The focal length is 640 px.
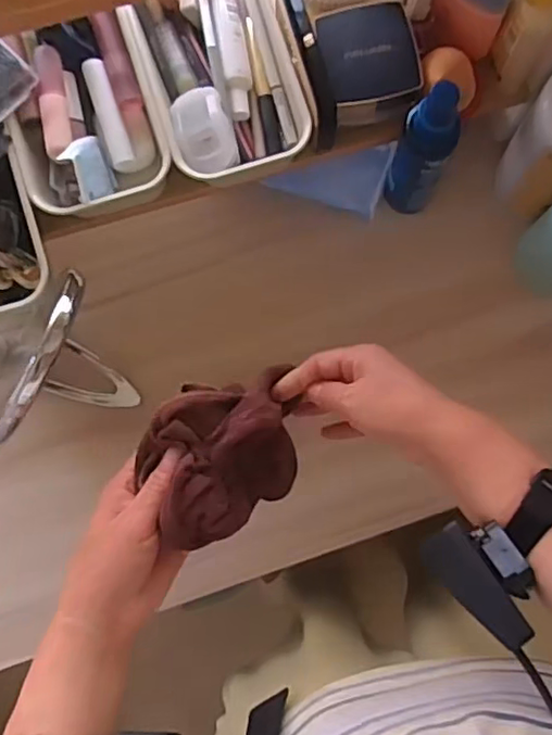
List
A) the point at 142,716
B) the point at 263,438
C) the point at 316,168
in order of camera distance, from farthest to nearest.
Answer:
the point at 142,716 > the point at 316,168 > the point at 263,438

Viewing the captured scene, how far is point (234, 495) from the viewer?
0.415m

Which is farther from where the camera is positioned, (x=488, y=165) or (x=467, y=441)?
(x=488, y=165)

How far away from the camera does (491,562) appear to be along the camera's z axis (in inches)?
13.03

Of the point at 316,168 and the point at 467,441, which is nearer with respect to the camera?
the point at 467,441

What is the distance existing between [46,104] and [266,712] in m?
0.439

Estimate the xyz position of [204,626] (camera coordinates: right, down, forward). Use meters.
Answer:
(-0.123, 0.461, 1.166)

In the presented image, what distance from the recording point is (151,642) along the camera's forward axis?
1.139 metres

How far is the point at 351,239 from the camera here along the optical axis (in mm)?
571

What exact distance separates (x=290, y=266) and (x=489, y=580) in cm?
33.6

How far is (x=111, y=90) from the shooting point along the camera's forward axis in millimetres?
480

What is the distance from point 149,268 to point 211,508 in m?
0.262

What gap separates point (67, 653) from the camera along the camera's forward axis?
1.279 ft

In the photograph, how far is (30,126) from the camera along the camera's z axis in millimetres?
462

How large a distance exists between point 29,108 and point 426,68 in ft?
0.913

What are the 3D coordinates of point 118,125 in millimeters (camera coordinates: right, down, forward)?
(-113, -177, 479)

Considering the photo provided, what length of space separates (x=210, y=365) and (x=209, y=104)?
0.225m

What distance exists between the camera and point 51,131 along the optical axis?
45.7cm

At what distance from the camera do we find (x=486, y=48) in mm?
483

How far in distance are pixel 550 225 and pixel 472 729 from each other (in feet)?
1.121

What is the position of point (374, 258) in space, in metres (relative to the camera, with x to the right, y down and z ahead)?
(0.089, -0.098, 0.567)

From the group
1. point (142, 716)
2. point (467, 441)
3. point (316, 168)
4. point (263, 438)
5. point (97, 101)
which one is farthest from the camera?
point (142, 716)

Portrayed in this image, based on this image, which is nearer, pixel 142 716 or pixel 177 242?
pixel 177 242
